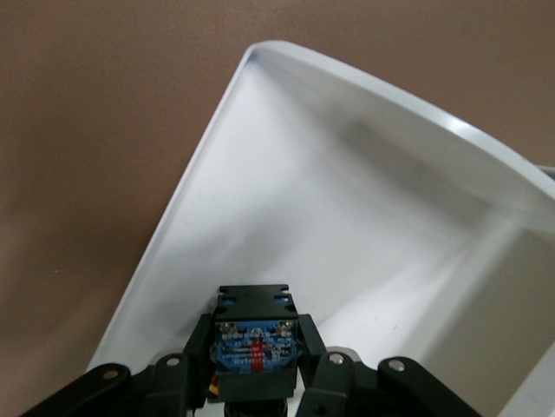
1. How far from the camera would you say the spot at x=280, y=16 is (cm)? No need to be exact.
Maybe 20 cm.
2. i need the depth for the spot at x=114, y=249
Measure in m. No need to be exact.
About 0.22 m.
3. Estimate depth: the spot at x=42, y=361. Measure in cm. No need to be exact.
About 23 cm from the camera.
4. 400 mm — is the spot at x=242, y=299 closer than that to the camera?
yes
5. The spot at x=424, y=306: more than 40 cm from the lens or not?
no
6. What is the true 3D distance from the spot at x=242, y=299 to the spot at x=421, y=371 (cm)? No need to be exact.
Just about 8 cm.
